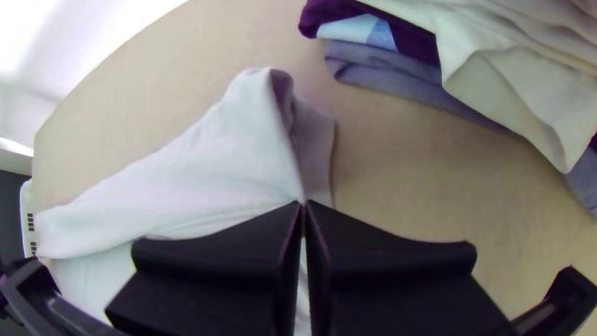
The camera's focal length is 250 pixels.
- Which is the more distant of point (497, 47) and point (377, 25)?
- point (377, 25)
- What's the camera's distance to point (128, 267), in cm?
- 20.1 centimeters
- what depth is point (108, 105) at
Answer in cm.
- 24.4 centimeters
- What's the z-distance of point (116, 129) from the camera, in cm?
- 23.0 centimeters
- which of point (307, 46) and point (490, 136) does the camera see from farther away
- point (307, 46)
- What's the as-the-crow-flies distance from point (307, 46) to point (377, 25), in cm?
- 6.1 centimeters
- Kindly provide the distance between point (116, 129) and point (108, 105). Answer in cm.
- 5.1 centimeters
